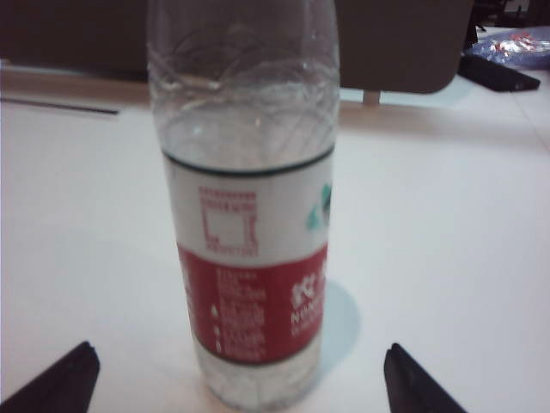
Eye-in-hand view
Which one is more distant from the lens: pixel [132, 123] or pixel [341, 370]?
pixel [132, 123]
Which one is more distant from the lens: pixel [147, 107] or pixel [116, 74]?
pixel [116, 74]
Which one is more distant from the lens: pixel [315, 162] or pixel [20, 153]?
pixel [20, 153]
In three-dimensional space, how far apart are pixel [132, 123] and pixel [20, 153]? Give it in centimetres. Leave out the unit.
12.8
